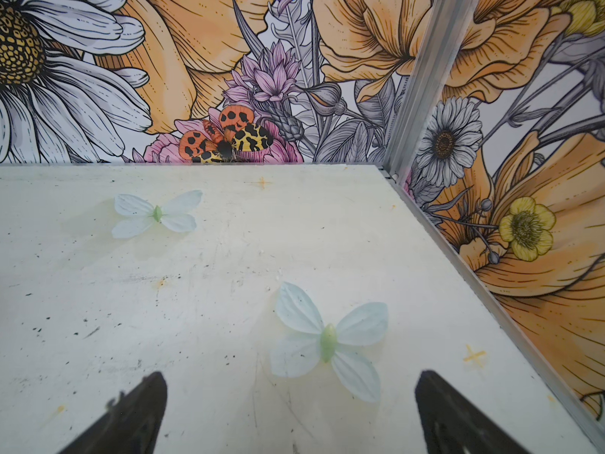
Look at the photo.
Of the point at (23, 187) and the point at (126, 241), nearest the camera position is the point at (126, 241).
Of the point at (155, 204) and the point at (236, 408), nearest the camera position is the point at (236, 408).
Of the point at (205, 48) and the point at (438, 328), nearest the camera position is the point at (438, 328).
